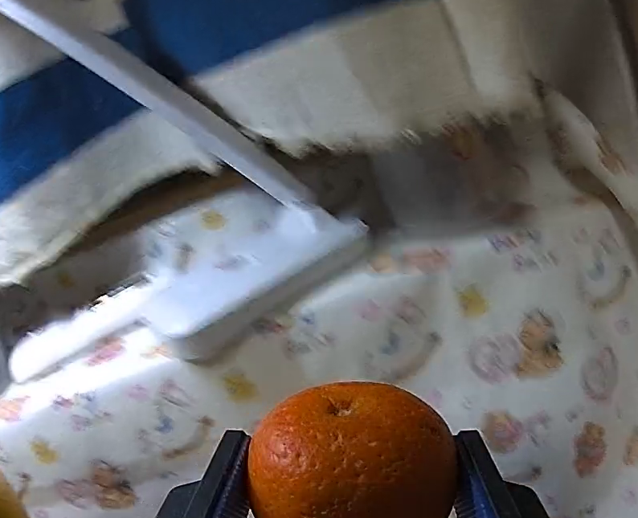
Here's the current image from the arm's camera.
Query: Am I right that point 303,481 is closer to the camera than point 30,394, or not?
A) No
B) Yes
Result: B
Query: Camera-wise, point 102,204 or point 504,413, which is closer?
A) point 102,204
B) point 504,413
Result: B
Query: Tell me the distance from the viewpoint to point 592,312.
A) 10 inches
B) 27 inches
C) 16 inches
D) 45 inches
Result: A
Query: Need depth of point 42,178 from the camera.
A) 6 inches
B) 3 inches
C) 18 inches
D) 11 inches
Result: D
Query: Taking 4.8 inches as the threshold, is point 165,104 beyond it from the camera?
A) Yes
B) No
Result: A
Query: In three-dimensional space, how far apart are point 303,481 and point 42,178?
A) 10 inches
B) 15 inches
Result: A
